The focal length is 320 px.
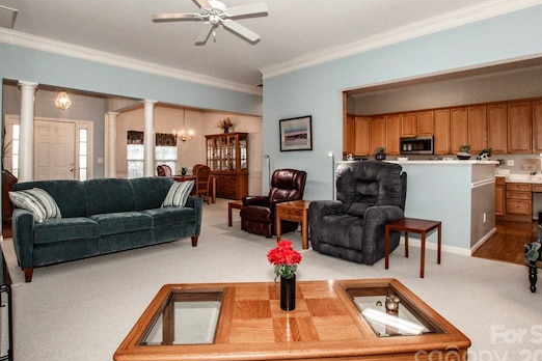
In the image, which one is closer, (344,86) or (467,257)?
(467,257)

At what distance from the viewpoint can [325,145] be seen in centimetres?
497

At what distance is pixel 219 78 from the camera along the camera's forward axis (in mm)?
6313

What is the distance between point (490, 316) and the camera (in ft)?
7.52

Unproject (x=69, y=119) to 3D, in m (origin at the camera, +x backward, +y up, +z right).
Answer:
(-7.32, 1.43, -4.74)

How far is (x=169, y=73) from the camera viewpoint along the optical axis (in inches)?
223

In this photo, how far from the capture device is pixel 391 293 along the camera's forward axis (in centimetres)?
192

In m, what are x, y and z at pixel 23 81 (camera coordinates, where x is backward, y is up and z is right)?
(-4.22, 1.36, -3.38)

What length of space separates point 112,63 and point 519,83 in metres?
7.04

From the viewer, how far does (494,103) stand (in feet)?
18.8

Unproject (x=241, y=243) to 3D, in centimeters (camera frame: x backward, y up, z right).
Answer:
(-429, -83, -40)

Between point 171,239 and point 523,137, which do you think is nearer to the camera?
point 171,239

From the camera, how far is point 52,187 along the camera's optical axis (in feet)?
11.9

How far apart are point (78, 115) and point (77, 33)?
3998mm

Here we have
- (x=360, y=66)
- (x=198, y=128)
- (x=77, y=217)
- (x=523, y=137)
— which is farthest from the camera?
(x=198, y=128)

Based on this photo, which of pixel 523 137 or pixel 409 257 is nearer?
pixel 409 257

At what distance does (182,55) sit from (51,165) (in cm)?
451

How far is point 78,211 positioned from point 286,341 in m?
3.34

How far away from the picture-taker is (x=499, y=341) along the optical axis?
1.99 metres

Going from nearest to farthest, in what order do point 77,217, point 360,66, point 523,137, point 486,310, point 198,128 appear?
point 486,310
point 77,217
point 360,66
point 523,137
point 198,128

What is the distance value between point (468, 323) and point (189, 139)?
8.70 m

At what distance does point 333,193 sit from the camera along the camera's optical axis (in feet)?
16.1

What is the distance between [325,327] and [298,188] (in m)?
3.33
